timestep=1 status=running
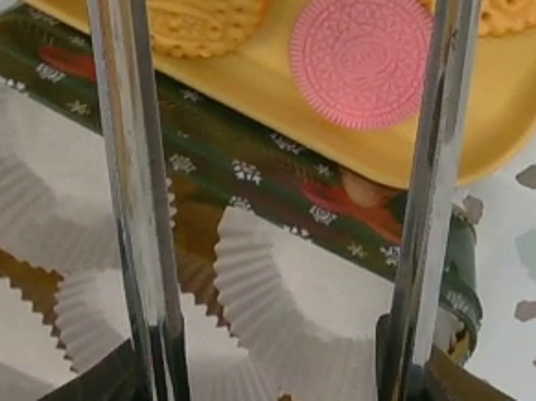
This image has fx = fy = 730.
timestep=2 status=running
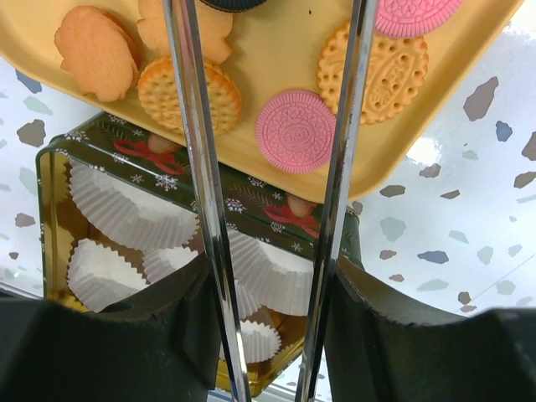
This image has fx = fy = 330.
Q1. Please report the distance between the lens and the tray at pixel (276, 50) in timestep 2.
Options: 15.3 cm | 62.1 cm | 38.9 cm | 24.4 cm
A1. 15.3 cm

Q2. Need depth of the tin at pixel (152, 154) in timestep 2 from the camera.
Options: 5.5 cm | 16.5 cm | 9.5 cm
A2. 16.5 cm

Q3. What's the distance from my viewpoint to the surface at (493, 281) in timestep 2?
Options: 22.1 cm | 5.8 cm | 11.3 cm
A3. 22.1 cm

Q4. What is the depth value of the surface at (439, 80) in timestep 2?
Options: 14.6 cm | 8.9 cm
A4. 14.6 cm

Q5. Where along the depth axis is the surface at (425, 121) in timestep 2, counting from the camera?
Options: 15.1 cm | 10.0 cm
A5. 15.1 cm

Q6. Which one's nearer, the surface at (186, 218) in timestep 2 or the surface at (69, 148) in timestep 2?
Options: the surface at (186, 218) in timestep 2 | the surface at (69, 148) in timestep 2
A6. the surface at (69, 148) in timestep 2

